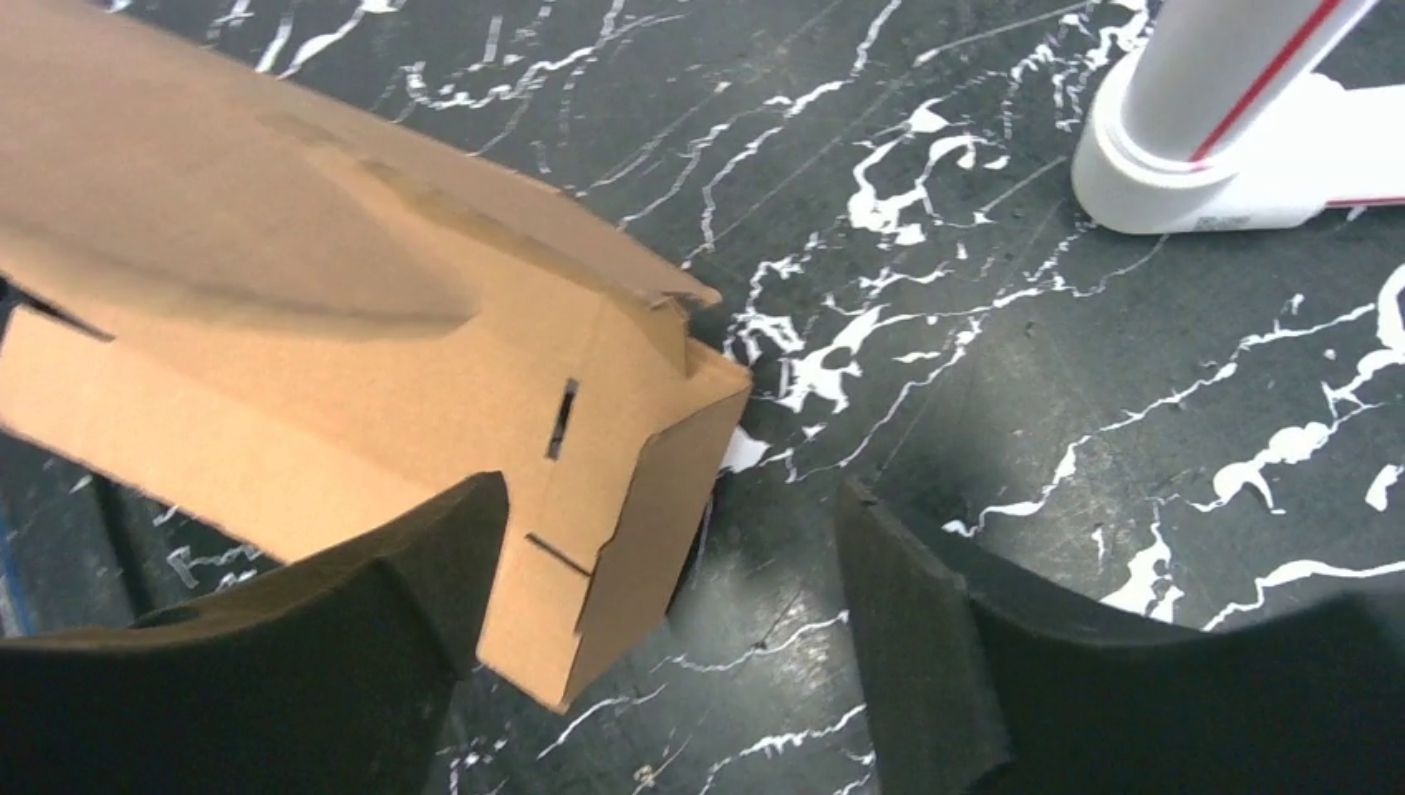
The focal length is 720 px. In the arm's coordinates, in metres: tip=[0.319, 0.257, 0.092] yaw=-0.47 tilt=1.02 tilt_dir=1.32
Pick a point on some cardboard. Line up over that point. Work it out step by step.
Cardboard: pixel (421, 363)
Spot straight below the gripper: (757, 487)
Offset right in the image ≈ -0.106 m
Offset up in the image ≈ 0.041 m
Image right, in the arm's axes = (cos(yaw), sin(yaw)) = (cos(-0.47), sin(-0.47)) = (0.892, -0.453)
Image up, in the arm's axes = (-sin(yaw), cos(yaw)) = (0.453, 0.892)
Move = offset right × image right + offset up × image up = -0.106 × (0.892, -0.453) + 0.041 × (0.453, 0.892) = (-0.076, 0.085) m
New position = tip + move = (0.319, 0.257) + (-0.076, 0.085) = (0.243, 0.342) m
Distance to move = √((-0.076)² + 0.085²) = 0.114 m
Lined up before the move (within 0.02 m)? 0.114 ≥ 0.02, so no
